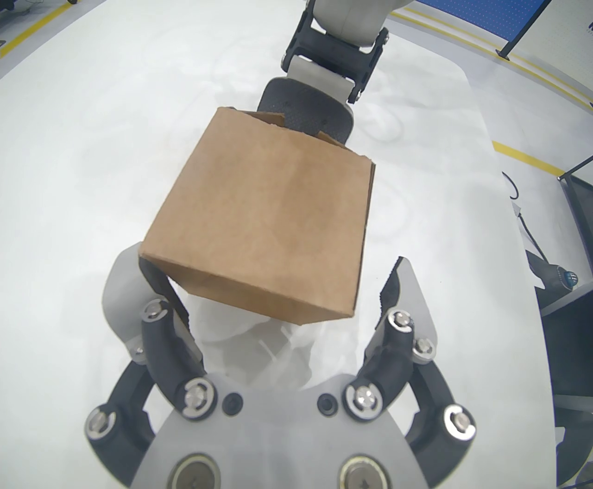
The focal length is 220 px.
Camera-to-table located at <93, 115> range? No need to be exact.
Roughly 19 cm.
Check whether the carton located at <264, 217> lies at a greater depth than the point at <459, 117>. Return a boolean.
False
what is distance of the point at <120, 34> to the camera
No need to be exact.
Roughly 24 cm.
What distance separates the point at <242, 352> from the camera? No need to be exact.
Roughly 14 cm.
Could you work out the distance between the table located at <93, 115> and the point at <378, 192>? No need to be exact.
Roughly 28 cm.
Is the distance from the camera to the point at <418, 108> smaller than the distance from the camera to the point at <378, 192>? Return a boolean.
False
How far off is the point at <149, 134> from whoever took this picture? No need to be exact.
Roughly 19 cm.
